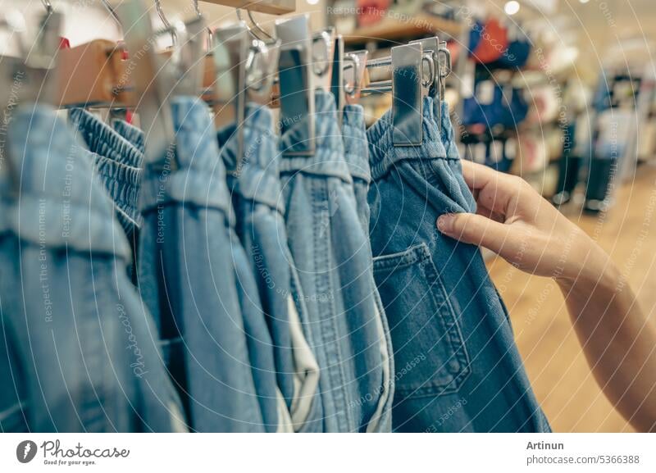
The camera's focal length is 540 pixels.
the hanger clip at (407, 93) max extent ... 7 centimeters.
longest extent of the metal clip hanger at (241, 79) ... 9 centimeters.
the denim pocket at (421, 325) depth value ... 43 centimeters.
